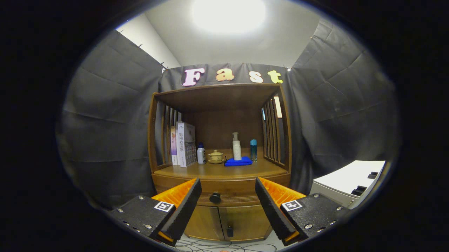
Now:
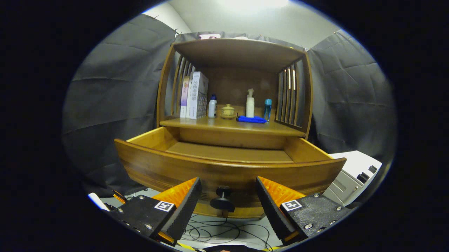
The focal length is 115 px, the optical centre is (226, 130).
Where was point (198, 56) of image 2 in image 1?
[181, 104]
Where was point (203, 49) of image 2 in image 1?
[184, 98]
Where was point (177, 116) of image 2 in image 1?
[170, 164]
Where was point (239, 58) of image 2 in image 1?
[218, 103]
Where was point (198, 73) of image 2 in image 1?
[182, 124]
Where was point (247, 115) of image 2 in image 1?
[235, 158]
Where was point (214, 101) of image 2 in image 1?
[201, 149]
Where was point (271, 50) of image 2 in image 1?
[246, 91]
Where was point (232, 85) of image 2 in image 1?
[217, 129]
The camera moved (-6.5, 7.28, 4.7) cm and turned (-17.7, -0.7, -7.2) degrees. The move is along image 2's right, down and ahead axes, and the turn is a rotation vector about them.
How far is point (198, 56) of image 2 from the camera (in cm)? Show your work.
Same point in image 1: (181, 104)
Lens distortion: too large to triangulate
Depth: about 44.9 cm
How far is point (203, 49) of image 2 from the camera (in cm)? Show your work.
Same point in image 1: (184, 98)
Lens distortion: too large to triangulate
Depth: about 37.6 cm
